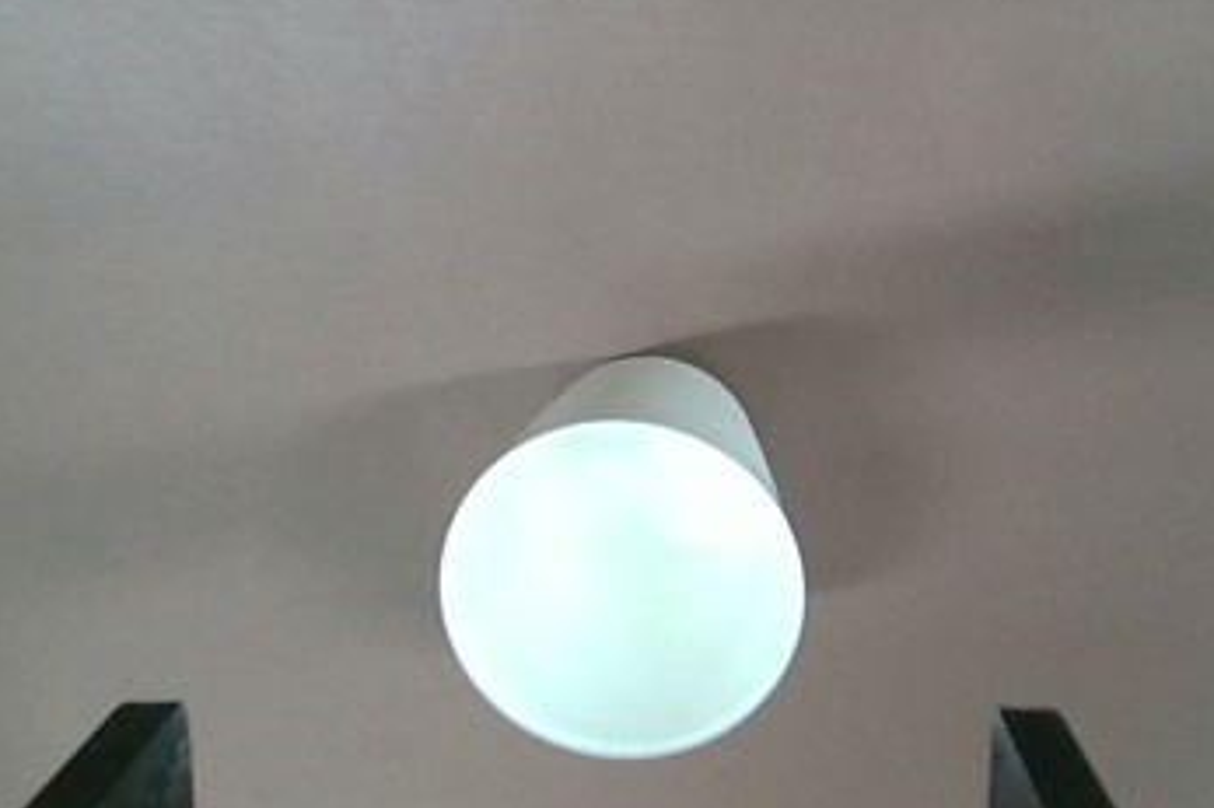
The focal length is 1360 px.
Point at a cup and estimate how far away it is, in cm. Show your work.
Location: (624, 589)
Edge pixels: (513, 451), (762, 701)
Size in the image = √((762 − 513)² + (701 − 451)²) = 353 px
True size ≈ 7.6 cm
Depth = focal length × true size ÷ size in the image = 1360 × 7.6 ÷ 353 = 29.3 cm
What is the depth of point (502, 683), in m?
0.289
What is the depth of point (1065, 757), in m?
0.136
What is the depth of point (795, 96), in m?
0.340
